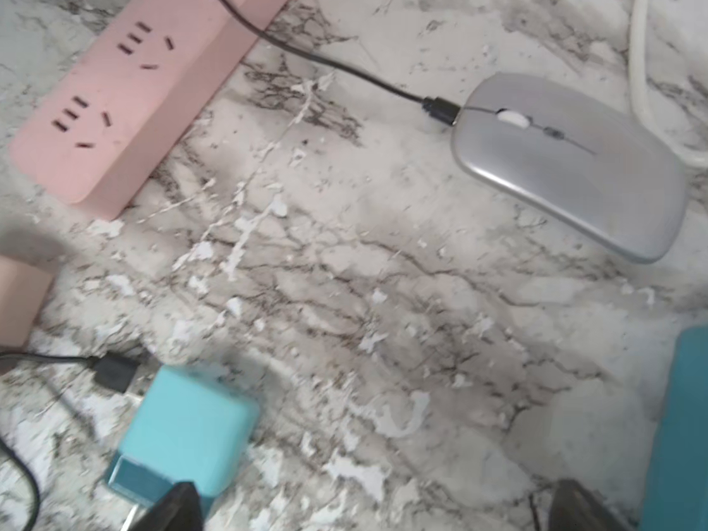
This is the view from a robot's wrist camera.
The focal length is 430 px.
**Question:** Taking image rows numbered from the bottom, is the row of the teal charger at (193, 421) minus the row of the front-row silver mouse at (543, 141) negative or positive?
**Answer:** negative

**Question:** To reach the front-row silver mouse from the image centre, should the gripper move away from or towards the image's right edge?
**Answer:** towards

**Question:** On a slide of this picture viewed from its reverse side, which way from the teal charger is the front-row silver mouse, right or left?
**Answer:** left

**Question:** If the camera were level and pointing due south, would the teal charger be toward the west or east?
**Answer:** east

